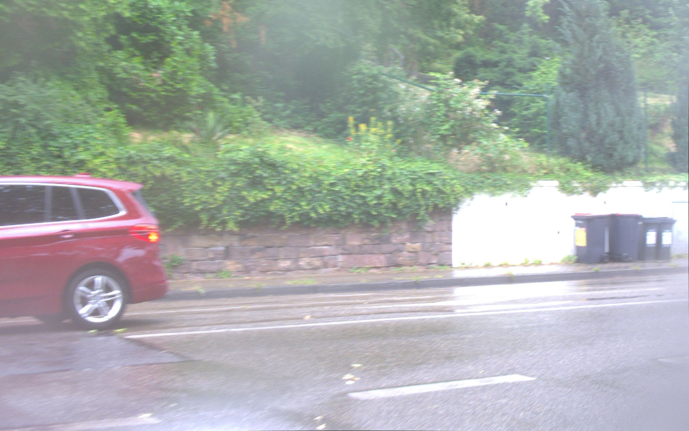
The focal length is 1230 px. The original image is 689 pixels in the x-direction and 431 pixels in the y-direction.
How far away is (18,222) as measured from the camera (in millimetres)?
11989

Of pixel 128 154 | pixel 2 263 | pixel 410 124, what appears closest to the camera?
pixel 2 263

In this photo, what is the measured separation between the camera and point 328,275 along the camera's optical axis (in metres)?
22.3

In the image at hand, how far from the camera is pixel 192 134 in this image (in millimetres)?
25200

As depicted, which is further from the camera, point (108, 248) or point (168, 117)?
point (168, 117)

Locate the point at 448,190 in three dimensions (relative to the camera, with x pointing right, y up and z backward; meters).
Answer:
(2.04, 0.39, -23.72)

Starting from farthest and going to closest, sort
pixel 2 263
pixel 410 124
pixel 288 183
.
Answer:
pixel 410 124 → pixel 288 183 → pixel 2 263

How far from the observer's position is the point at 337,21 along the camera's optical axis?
88.8ft

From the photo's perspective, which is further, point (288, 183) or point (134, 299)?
point (288, 183)

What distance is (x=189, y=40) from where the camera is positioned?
25.5m

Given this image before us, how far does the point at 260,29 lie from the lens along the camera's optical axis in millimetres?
26652

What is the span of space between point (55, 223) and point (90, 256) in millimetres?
493

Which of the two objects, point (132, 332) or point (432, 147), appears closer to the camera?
point (132, 332)

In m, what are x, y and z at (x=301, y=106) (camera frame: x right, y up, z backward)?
(-0.92, 2.36, -27.85)

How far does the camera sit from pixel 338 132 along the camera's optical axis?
28.0m

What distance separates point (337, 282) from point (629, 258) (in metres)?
7.95

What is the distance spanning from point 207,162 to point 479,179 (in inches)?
232

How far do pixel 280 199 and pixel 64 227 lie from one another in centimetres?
961

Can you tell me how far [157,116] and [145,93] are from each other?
23.2 inches

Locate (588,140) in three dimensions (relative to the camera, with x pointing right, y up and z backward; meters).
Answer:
(5.29, 1.51, -26.42)

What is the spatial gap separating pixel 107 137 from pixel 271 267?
152 inches

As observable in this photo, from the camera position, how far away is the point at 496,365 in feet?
33.2

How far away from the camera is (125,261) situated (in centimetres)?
1258
